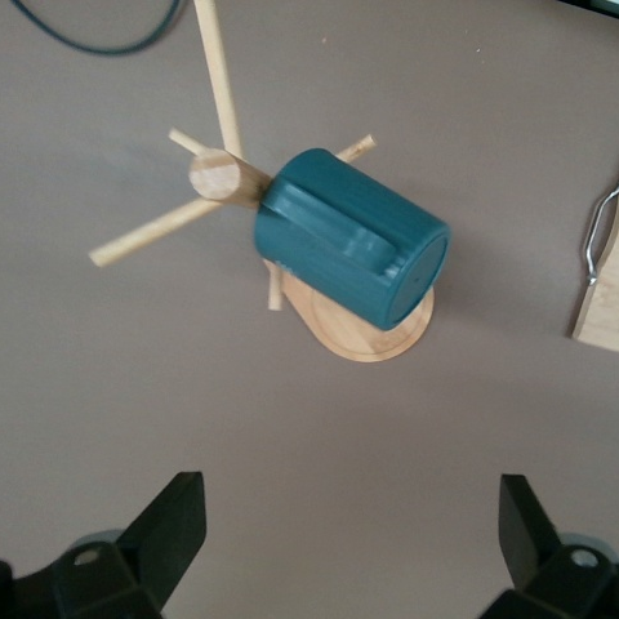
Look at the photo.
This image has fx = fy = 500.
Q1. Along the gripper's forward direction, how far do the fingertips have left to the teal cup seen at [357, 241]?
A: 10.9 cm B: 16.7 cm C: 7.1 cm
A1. A

